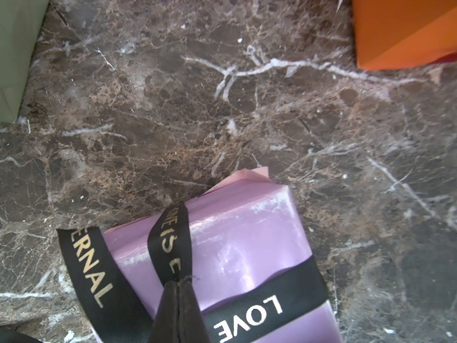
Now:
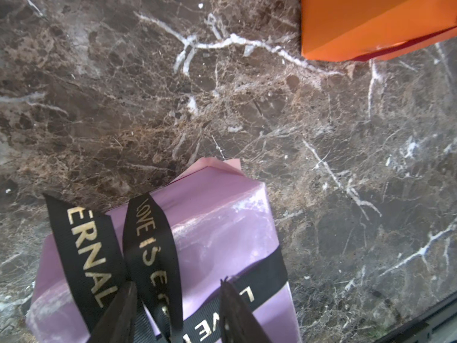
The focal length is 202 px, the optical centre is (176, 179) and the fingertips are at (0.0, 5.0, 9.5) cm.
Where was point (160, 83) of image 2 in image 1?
[201, 110]
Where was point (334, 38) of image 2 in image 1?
[398, 43]
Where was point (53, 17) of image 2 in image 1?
[121, 69]
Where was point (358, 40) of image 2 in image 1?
[437, 39]
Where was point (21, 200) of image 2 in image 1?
[89, 205]
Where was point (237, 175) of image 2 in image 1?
[264, 182]
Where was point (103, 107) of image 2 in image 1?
[153, 132]
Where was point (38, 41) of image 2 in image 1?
[110, 88]
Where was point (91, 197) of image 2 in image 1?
[140, 206]
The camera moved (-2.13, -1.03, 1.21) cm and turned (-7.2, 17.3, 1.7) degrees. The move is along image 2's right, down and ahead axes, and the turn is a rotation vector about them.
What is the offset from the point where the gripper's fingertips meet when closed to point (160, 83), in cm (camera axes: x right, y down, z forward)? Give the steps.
Same point in image 1: (201, 110)
Lens distortion: small
With the camera's turn undone = (201, 110) rotated by (7.2, -17.3, -1.7) degrees = (136, 79)
Disparity in x = 136 - 160 = -24 px
Pixels from centre = 136 - 176 = -40 px
Depth = (focal length · move right - pixels from centre · move ahead) / disparity = (202 · (-2.13) - (-40) · 1.21) / (-24) = (-430.26 - (-48.4)) / (-24) = -381.86 / (-24) = 15.9 cm
Right of the camera ≈ -1.3 cm
Down from the camera ≈ -7.1 cm
From the fingertips = (right, down, depth) - fingertips = (-1.3, -7.1, 15.9) - (0.0, 5.0, 9.5) = (-1.3, -12.1, 6.4) cm
Would closing now pinch that exact spot? no
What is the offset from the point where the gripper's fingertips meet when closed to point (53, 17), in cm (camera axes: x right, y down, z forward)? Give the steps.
Same point in image 1: (121, 69)
Lens distortion: small, but non-square pixels can throw off triangulation
Depth ≈ 14.0 cm
Right of the camera ≈ -8.6 cm
Down from the camera ≈ -10.6 cm
From the fingertips = (right, down, depth) - fingertips = (-8.6, -10.6, 14.0) - (0.0, 5.0, 9.5) = (-8.6, -15.6, 4.5) cm
Would closing now pinch that exact spot? no
